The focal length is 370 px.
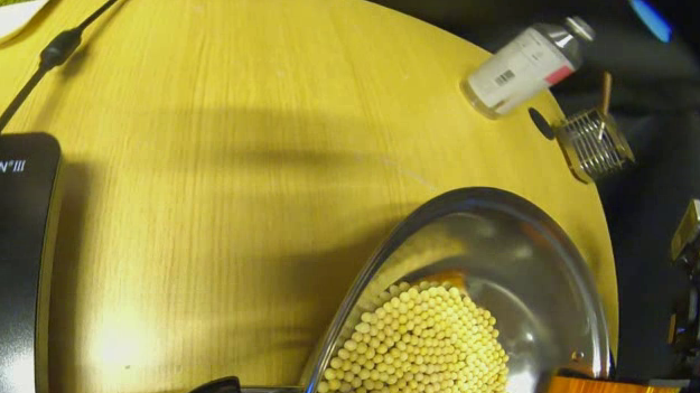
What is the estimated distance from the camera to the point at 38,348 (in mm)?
78

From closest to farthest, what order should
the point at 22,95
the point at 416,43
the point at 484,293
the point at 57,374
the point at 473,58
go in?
the point at 57,374, the point at 22,95, the point at 484,293, the point at 416,43, the point at 473,58

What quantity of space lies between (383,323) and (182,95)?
0.659 feet

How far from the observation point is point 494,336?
24.2 cm

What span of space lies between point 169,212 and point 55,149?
0.231 ft

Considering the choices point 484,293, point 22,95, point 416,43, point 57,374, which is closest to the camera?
point 57,374

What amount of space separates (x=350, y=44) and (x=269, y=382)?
30.5 centimetres

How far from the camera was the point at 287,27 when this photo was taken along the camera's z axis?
0.28m

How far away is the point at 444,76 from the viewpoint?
35.1cm

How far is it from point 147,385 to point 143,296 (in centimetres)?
5.0

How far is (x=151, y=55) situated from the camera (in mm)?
205

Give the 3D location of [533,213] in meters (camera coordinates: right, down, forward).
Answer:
(0.125, 0.004, 0.218)

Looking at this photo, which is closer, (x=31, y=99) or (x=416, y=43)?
(x=31, y=99)

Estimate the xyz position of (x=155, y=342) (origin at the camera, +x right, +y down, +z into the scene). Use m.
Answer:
(-0.088, 0.075, 0.133)

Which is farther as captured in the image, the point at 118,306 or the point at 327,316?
the point at 327,316

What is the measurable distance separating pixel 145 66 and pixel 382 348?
25.4 cm

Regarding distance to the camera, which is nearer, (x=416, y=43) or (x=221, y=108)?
(x=221, y=108)

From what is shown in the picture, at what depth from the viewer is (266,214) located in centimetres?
18.9

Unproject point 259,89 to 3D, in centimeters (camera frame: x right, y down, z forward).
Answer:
(-5.5, -8.4, 22.8)

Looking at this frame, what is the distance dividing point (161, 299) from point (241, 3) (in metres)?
0.29

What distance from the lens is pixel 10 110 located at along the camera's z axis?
0.13 m

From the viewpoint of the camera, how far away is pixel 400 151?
0.849 feet

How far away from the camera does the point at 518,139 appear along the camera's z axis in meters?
0.37
